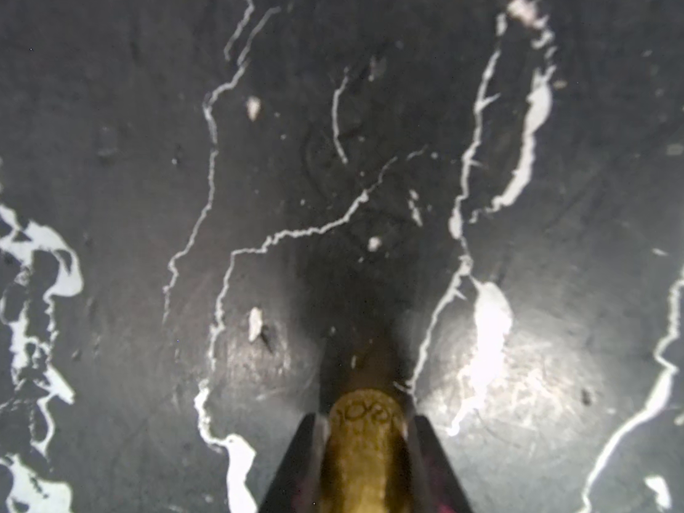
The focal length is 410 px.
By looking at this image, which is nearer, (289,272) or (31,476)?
(289,272)

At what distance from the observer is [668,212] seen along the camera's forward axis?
0.080 m

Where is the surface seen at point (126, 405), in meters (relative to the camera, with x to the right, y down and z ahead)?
(-0.052, 0.033, 0.111)

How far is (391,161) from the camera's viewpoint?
0.268 ft

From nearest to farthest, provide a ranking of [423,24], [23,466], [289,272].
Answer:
1. [423,24]
2. [289,272]
3. [23,466]

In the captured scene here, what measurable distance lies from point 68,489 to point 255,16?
12.4cm

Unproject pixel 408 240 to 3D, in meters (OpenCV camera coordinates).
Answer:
(0.014, -0.004, 0.088)

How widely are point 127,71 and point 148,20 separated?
10mm

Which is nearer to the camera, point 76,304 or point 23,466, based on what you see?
point 76,304

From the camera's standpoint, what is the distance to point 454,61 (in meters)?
0.073

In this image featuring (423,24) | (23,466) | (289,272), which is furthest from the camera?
(23,466)

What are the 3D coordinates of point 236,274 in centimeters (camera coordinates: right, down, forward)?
(-2.3, 0.3, 9.4)

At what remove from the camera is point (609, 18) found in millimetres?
68

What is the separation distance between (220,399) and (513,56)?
98 mm

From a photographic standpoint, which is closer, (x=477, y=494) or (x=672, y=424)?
(x=477, y=494)

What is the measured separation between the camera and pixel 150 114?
8.3cm

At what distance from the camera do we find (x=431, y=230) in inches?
3.40

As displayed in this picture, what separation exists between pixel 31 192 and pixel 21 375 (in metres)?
0.045

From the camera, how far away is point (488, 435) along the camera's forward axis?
4.14 inches

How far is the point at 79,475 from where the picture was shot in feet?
0.395

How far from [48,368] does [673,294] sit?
146 millimetres

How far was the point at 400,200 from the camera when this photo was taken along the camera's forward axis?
0.278 ft
